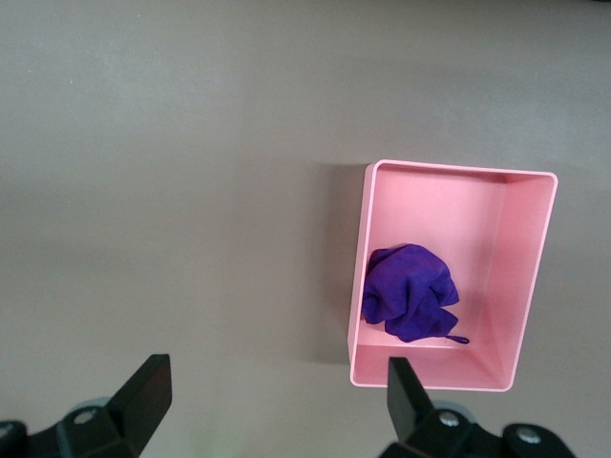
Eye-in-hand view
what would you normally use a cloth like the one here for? it's normally used for wiping or drying things.
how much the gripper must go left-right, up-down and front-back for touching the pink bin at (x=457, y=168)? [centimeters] 20.9 centimeters right, 10.3 centimeters up, 32.9 centimeters forward
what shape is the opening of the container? rectangular with rounded corners
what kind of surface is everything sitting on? a plain, smooth grey surface
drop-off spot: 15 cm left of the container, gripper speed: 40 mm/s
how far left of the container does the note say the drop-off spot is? the note says it's 15 cm left of the container.
